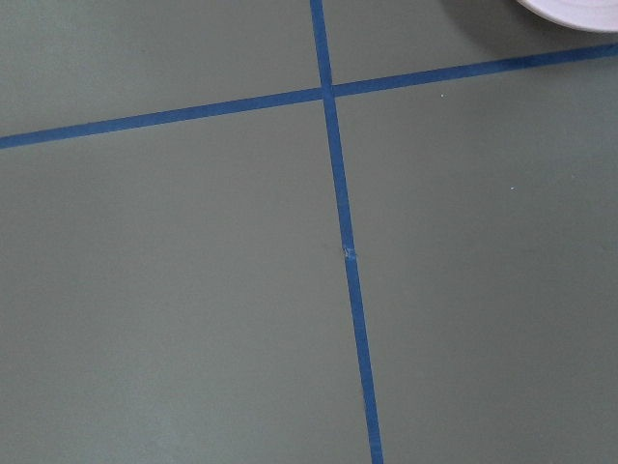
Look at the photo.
How far into the scene is the point at 210,313, counting from the camera? A rough figure will do. Reply in plain English. It's roughly 39 cm from the lens.
The point at 538,324 — depth? A rough figure will do. Reply in plain English. About 38 cm.
i need the depth for the point at 419,271
A rough figure will do. Reply in plain English. Looks like 38 cm.
Say the depth of the point at 513,321. A rough figure will do. Reply in plain English. Maybe 38 cm.
